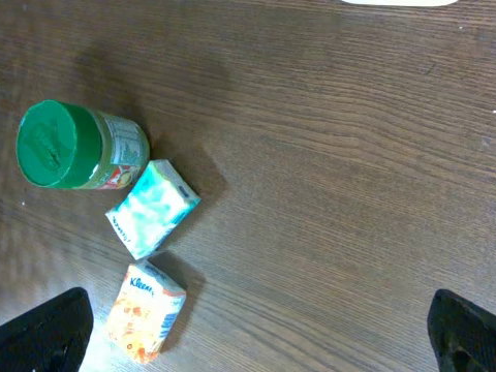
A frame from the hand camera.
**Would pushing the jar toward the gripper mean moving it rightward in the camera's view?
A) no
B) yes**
B

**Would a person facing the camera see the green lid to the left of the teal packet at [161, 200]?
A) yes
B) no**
B

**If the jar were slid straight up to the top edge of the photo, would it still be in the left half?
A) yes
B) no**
A

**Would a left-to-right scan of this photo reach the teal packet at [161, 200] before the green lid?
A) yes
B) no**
B

